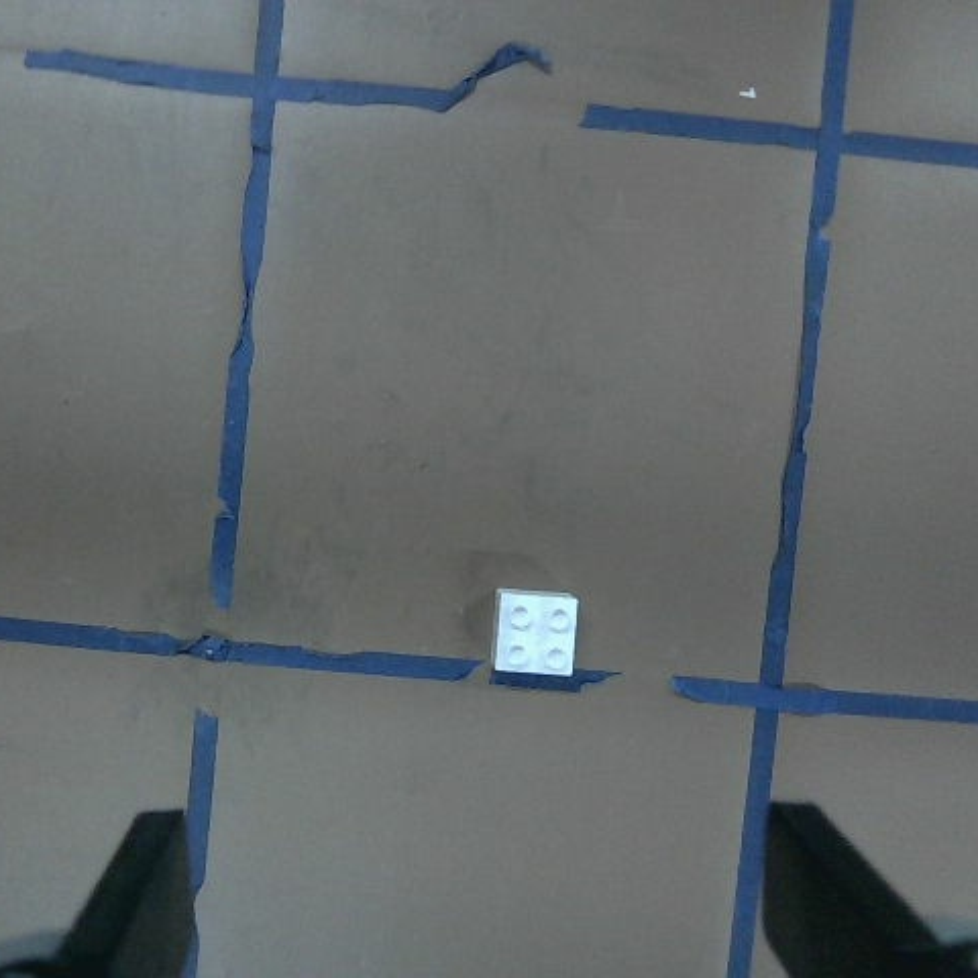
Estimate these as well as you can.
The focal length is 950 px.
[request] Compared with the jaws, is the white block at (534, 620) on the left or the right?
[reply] right
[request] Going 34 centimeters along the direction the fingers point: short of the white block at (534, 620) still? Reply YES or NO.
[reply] NO.
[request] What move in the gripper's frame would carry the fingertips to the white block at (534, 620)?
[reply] Right 4.2 centimeters, then down 2.1 centimeters, then forward 22.5 centimeters.
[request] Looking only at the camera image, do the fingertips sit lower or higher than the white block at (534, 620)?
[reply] Lower.
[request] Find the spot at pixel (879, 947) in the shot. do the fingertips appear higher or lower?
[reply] Higher.
